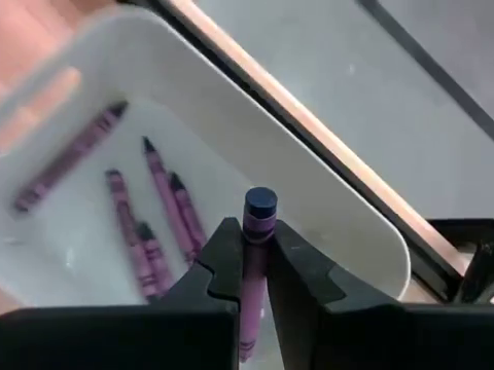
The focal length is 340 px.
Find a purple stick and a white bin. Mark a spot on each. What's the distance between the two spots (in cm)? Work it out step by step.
Purple stick: at (102, 124), depth ≈ 21.4 cm
White bin: at (51, 255), depth ≈ 20.2 cm
Difference across the image ≈ 8.6 cm
Depth difference = 21.4 − 20.2 = 1.2 cm
Straight-line distance = √(difference across the image² + depth difference²) = √(8.6² + 1.2²) = 8.7 cm
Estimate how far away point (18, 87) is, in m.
0.141
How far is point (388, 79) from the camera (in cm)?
132.1
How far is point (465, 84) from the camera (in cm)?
140.1
